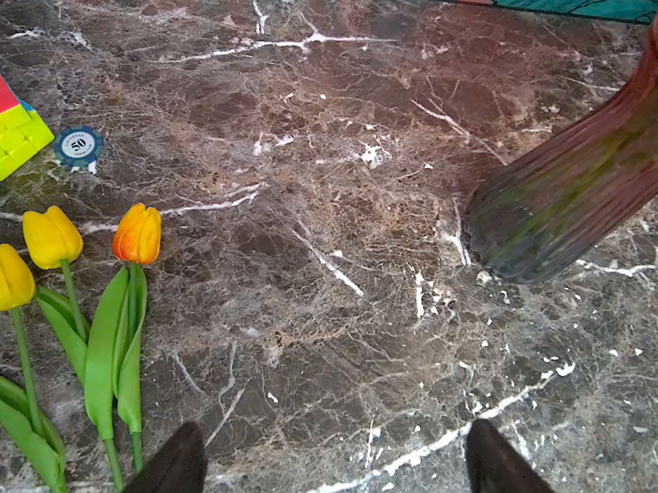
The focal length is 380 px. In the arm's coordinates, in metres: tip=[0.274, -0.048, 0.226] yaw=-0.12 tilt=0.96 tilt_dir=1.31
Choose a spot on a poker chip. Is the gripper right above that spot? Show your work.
Poker chip: pixel (80, 144)
Where the gripper would land: (277, 437)
Offset right in the image ≈ -0.190 m
Offset up in the image ≈ 0.222 m
Image right, in the arm's axes = (cos(yaw), sin(yaw)) = (cos(-0.12), sin(-0.12)) = (0.993, -0.120)
Image up, in the arm's axes = (-sin(yaw), cos(yaw)) = (0.120, 0.993)
Move = offset right × image right + offset up × image up = -0.190 × (0.993, -0.120) + 0.222 × (0.120, 0.993) = (-0.162, 0.243) m
New position = tip + move = (0.274, -0.048) + (-0.162, 0.243) = (0.112, 0.195) m
Distance to move = √((-0.162)² + 0.243²) = 0.292 m
Lined up (within 0.02 m)? 0.292 ≥ 0.02, so no
